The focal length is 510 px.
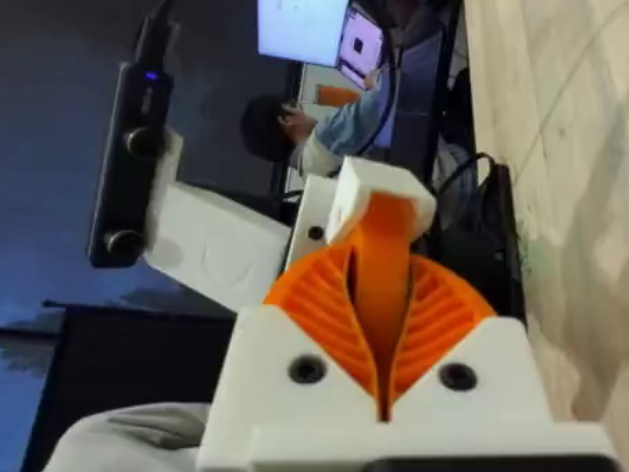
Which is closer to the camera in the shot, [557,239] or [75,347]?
[557,239]

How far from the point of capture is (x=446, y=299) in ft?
0.459

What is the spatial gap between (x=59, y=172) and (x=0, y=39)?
0.617m

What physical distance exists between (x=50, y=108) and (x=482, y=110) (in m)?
2.085

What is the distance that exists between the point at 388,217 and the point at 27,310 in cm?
216.2

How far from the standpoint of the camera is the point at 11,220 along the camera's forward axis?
6.776 feet

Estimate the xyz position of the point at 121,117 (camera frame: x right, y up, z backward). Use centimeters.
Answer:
(-9.9, 6.2, -27.5)

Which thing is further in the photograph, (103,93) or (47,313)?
(103,93)

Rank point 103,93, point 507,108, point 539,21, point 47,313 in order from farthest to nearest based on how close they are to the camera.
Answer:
point 103,93, point 47,313, point 507,108, point 539,21

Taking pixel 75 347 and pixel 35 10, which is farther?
pixel 35 10

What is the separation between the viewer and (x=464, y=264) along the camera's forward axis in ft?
1.328

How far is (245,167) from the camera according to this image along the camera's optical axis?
2322mm

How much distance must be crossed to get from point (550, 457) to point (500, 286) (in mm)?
347

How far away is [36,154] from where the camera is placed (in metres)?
2.133

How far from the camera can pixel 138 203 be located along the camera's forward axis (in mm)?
297

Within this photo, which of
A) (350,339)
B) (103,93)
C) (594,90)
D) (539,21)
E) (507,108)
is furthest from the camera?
(103,93)

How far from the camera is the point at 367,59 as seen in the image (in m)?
1.989

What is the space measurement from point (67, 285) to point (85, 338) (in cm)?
49.3

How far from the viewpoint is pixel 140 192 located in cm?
29.5

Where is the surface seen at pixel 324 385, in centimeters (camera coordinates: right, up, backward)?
(0.2, -3.2, -11.0)

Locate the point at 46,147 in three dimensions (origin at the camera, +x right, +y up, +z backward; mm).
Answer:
(-1055, 352, -2144)

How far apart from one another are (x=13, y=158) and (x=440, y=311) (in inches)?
92.03

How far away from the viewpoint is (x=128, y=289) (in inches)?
81.46
